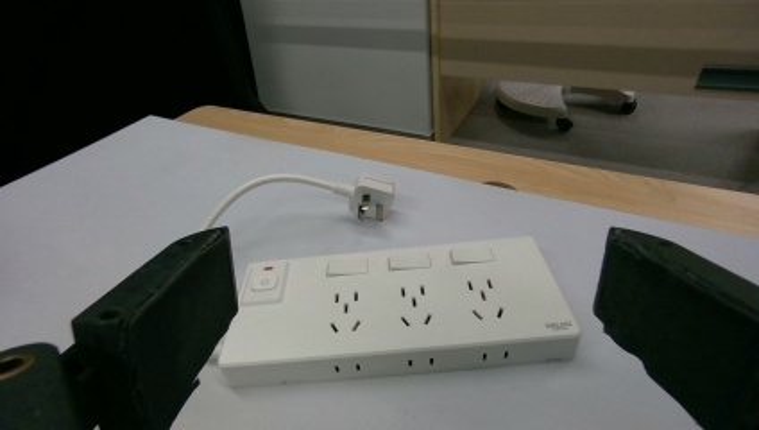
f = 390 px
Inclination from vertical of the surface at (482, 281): 89°
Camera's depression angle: 38°
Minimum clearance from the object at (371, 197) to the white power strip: 2.2 inches
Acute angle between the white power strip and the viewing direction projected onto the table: 87°
